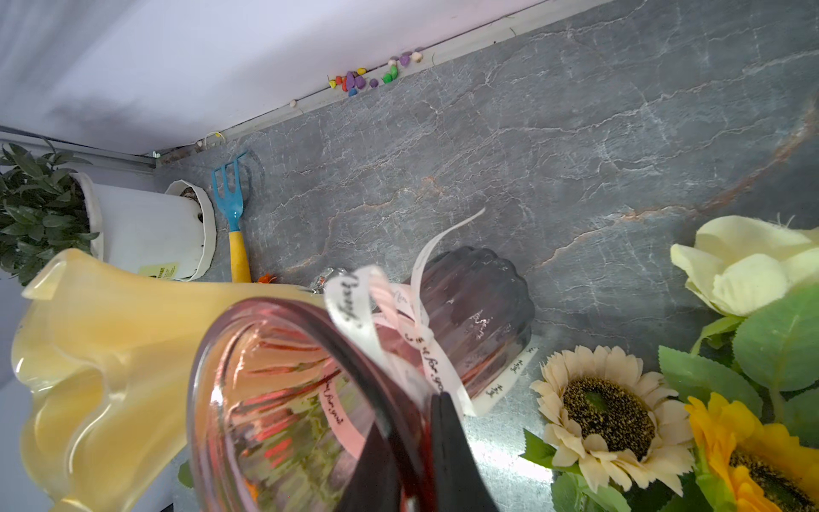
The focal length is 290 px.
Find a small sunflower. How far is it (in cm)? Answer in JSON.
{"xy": [618, 429], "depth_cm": 18.4}
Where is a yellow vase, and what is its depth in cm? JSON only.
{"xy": [112, 329], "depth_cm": 14.9}
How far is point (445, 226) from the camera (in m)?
0.29
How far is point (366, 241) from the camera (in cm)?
33.3
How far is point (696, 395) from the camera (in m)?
0.18
